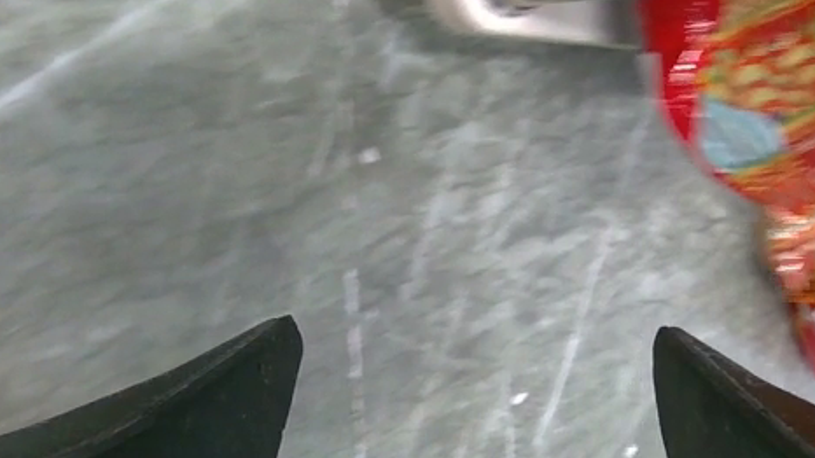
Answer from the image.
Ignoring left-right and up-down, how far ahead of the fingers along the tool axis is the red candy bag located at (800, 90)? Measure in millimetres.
About 108 millimetres.

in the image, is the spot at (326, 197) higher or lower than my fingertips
In the image, the spot at (326, 197) appears higher than the fingertips.

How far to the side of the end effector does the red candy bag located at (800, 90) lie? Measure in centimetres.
For the red candy bag located at (800, 90): 10.5 centimetres to the right.

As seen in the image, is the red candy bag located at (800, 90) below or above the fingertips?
The red candy bag located at (800, 90) appears above the fingertips in the image.

